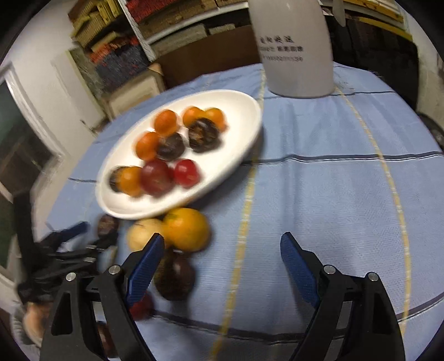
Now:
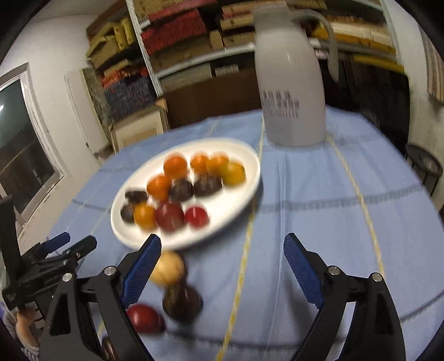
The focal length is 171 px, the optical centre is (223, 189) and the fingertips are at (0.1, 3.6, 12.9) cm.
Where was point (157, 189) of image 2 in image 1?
[145, 148]
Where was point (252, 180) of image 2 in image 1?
[251, 129]
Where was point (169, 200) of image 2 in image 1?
[157, 158]
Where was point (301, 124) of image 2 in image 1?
[306, 71]
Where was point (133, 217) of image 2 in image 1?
[120, 184]
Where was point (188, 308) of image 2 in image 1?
[181, 286]
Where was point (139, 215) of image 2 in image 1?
[124, 179]
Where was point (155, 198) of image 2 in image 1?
[142, 158]
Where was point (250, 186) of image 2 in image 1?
[248, 136]
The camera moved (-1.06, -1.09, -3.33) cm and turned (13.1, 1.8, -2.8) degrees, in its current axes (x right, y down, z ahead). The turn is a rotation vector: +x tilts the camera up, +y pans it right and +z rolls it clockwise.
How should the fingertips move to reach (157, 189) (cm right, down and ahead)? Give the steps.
Match in image 1: (145, 148)
Lens distortion: too large to triangulate
Depth by eye ≈ 25.8 cm
Right of the camera ≈ -10.4 cm
Down from the camera ≈ 0.0 cm
Offset = (right, down, depth) − fingertips = (-10.4, 0.0, 25.8) − (0.1, 3.6, 12.9) = (-10.5, -3.6, 12.9) cm
Would the fingertips close on that exact spot? no
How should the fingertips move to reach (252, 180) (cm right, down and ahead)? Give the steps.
Match in image 1: (251, 129)
Lens distortion: small
With the camera's turn undone = (251, 129) rotated by (-13.1, -1.8, 2.8) degrees = (246, 172)
Shift in y = 172 − 180 = -8 px, too small to triangulate
Depth by eye ≈ 22.6 cm
Right of the camera = (x − centre x) × depth ÷ focal length = (252 − 223) × 22.6 ÷ 171 = 3.8 cm
Down from the camera = (y − centre y) × depth ÷ focal length = (180 − 189) × 22.6 ÷ 171 = -1.2 cm
Offset = (right, down, depth) − fingertips = (3.8, -1.2, 22.6) − (0.1, 3.6, 12.9) = (3.7, -4.8, 9.7) cm
Would the fingertips close on that exact spot? no
